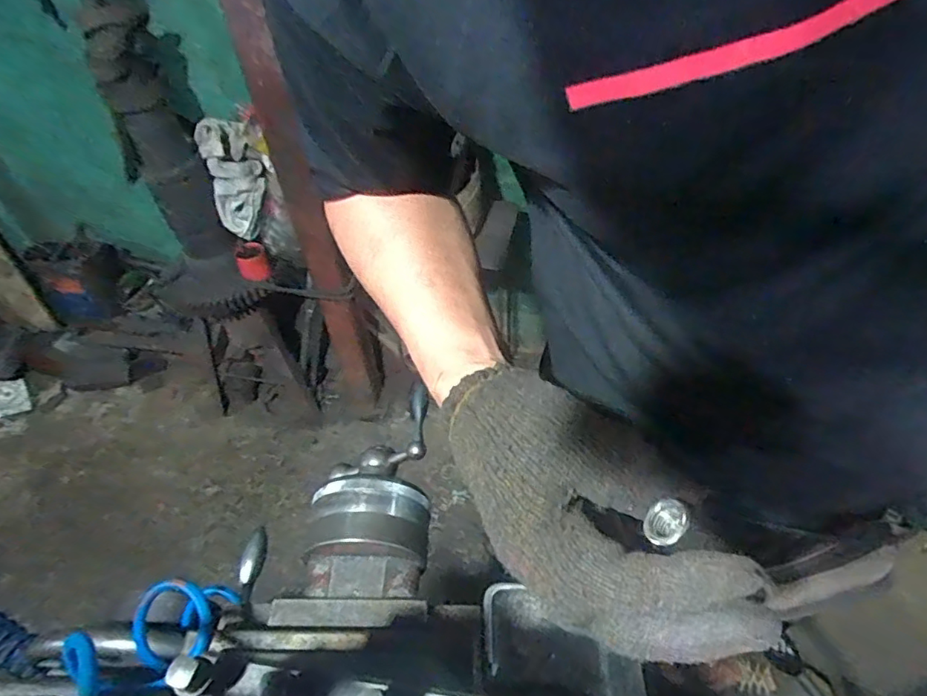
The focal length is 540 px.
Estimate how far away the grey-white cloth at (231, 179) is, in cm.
119.0
